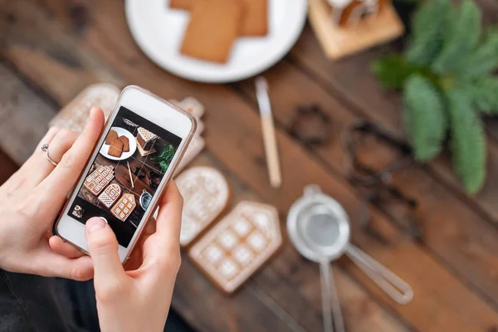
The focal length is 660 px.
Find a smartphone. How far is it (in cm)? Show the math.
Location: (128, 168)
Edges: (81, 250), (166, 102)
Size in the image = √((166 − 81)² + (250 − 102)²) = 171 px
Real size ≈ 13.4 cm
Distance = focal length × real size ÷ size in the image = 660 × 13.4 ÷ 171 = 51.7 cm
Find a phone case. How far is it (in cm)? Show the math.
Location: (166, 177)
Edges: (88, 253), (173, 104)
Size in the image = √((173 − 88)² + (253 − 104)²) = 172 px
Real size ≈ 13.5 cm
Distance = focal length × real size ÷ size in the image = 660 × 13.5 ÷ 172 = 51.8 cm
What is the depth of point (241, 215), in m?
0.641
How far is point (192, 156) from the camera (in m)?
0.653
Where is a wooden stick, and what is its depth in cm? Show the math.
Location: (268, 133)
Edges: (260, 76), (276, 187)
Size in the image = √((276 − 260)² + (187 − 76)²) = 112 px
Real size ≈ 11.1 cm
Distance = focal length × real size ÷ size in the image = 660 × 11.1 ÷ 112 = 65.4 cm
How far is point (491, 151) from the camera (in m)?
0.666
